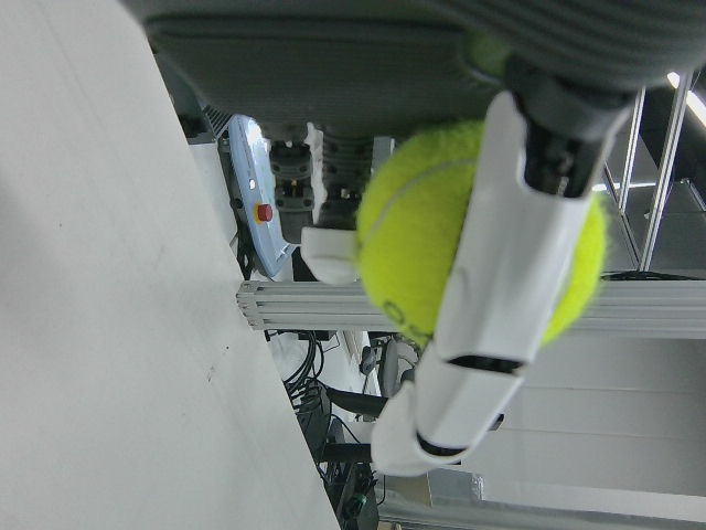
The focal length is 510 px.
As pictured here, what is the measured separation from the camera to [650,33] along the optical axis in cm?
6.1

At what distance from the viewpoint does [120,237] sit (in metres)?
0.458

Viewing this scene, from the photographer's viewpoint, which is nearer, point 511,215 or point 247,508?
point 511,215

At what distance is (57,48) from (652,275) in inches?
24.04

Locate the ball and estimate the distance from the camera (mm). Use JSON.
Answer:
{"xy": [415, 242], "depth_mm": 110}

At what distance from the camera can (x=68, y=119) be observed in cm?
40.3

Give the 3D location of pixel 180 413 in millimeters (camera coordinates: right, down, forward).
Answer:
(-186, 161, 543)

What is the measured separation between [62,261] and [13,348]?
0.074m

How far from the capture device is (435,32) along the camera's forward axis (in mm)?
80

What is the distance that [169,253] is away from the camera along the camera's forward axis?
52.6 centimetres

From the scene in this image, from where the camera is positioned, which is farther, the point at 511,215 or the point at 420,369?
the point at 420,369

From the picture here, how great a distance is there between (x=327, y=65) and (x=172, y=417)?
20.39 inches

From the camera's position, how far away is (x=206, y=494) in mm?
593

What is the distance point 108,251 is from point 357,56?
41.8cm

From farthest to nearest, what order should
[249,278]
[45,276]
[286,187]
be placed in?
1. [249,278]
2. [45,276]
3. [286,187]

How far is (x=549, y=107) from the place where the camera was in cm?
7.4

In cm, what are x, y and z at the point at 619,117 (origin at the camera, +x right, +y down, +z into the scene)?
(3.9, -2.1, 7.4)

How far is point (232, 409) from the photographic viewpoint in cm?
65.1
